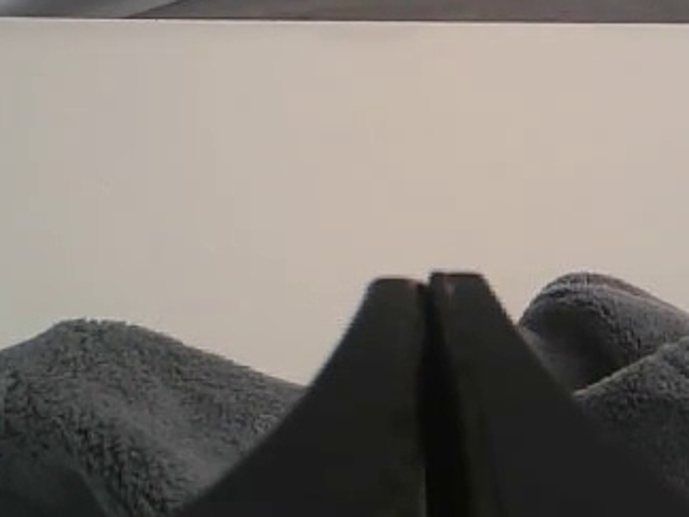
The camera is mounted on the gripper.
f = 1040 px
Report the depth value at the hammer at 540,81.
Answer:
Not found.
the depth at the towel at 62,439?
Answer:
Approx. 0.234 meters.
